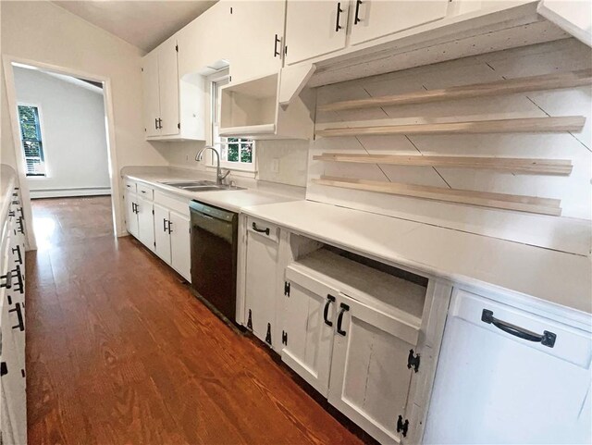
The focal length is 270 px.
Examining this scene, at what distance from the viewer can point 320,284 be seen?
1.24 metres

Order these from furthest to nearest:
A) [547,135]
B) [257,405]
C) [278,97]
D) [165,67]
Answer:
[165,67] > [278,97] > [257,405] > [547,135]

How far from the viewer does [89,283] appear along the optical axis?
2.44 m

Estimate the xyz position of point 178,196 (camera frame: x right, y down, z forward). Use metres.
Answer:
(-1.01, -0.22, 2.34)

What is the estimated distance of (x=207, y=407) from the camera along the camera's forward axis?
4.31ft

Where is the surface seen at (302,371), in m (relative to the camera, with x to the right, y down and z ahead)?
(0.04, 0.76, 1.40)

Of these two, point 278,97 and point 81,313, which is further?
point 81,313

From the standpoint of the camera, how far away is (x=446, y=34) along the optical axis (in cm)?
101

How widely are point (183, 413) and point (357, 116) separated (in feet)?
5.87

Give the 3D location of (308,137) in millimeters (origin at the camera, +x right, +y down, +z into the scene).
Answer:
(84, -571, 1839)

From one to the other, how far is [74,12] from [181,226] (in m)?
2.96

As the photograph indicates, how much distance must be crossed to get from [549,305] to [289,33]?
1663 millimetres

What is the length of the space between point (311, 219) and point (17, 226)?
228cm

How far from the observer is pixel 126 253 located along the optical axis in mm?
3205

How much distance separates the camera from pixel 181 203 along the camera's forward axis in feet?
7.55

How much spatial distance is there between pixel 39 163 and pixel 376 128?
781cm

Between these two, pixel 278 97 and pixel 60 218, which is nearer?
pixel 278 97

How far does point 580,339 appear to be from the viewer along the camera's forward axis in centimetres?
67

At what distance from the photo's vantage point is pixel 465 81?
1.22 metres

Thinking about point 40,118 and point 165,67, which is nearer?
point 165,67

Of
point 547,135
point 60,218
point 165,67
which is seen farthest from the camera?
point 60,218

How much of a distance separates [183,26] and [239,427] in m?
3.64

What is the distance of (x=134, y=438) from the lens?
1.15m
